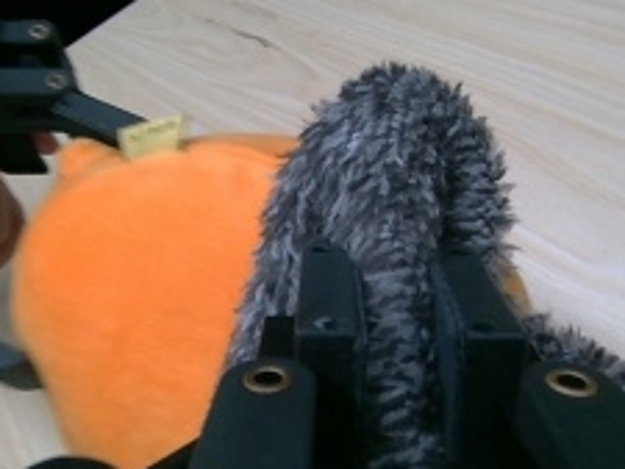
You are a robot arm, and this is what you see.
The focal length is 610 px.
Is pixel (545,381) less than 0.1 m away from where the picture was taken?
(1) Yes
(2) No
1
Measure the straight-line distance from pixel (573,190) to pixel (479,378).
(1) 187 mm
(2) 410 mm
1
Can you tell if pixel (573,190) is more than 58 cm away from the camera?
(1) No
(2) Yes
1
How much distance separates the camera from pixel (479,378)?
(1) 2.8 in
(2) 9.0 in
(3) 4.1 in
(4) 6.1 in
1
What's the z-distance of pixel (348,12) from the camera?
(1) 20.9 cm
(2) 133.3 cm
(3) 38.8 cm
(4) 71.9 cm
3
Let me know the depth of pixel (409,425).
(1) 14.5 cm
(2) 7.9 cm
2
